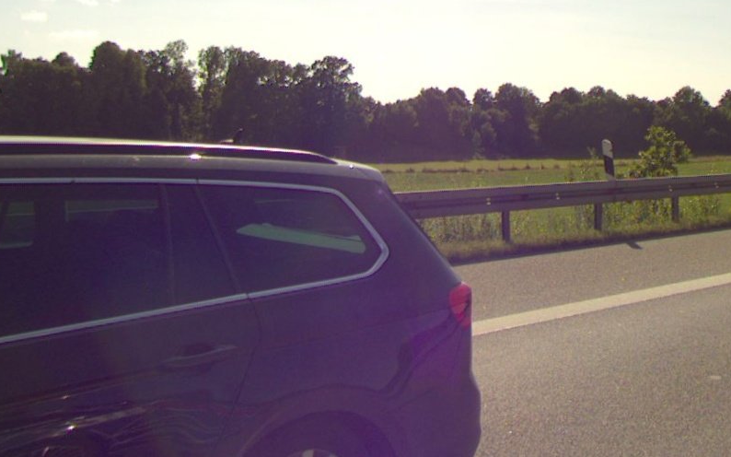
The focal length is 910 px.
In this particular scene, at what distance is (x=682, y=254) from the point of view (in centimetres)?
1043

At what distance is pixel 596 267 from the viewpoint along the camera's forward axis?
9.48 m

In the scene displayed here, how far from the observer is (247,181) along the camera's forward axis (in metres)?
2.81

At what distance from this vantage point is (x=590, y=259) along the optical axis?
33.2 ft

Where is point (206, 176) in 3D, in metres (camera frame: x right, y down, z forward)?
(-0.46, -0.15, 2.68)

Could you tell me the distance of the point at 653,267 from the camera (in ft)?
31.0

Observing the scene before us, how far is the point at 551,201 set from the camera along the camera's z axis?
1182cm

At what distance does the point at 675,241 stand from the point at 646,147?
16.7 meters

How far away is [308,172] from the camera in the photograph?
299 cm

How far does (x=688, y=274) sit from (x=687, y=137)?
2014 centimetres

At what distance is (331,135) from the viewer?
12.4 ft

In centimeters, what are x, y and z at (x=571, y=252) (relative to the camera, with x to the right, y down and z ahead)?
(238, 25, 1061)

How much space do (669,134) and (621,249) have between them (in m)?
18.3

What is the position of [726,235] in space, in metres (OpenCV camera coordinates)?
(4.87, 0.07, 12.29)

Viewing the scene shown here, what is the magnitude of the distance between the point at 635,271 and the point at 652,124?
65.5 feet

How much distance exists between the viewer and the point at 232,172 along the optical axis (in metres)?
2.78
